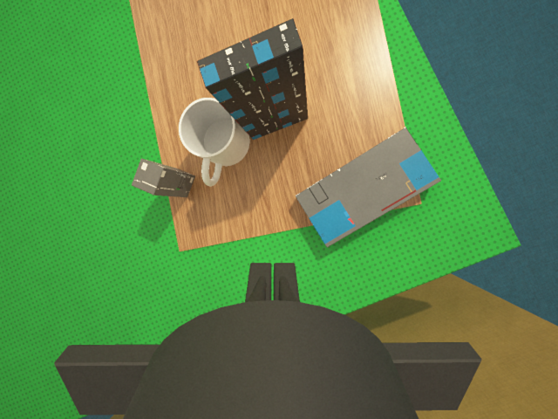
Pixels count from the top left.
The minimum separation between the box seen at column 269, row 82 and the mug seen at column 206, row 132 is 4 millimeters.
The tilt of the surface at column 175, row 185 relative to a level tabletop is 90°.
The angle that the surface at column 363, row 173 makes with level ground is 0°.
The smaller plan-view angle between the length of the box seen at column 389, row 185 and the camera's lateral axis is 32°.
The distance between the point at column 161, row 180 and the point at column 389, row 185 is 309 millimeters.
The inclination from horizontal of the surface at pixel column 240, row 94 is 90°.
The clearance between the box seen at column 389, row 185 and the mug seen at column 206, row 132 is 106 millimeters.
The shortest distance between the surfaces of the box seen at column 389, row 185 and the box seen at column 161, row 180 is 171 millimeters.
